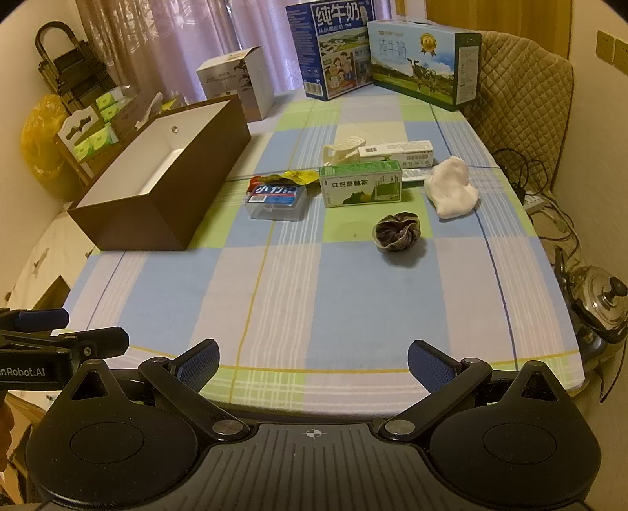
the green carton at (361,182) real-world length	11 centimetres
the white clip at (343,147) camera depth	44 centimetres
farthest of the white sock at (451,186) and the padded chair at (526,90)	The padded chair
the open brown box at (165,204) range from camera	37 centimetres
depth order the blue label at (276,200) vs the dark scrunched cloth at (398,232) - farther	The blue label
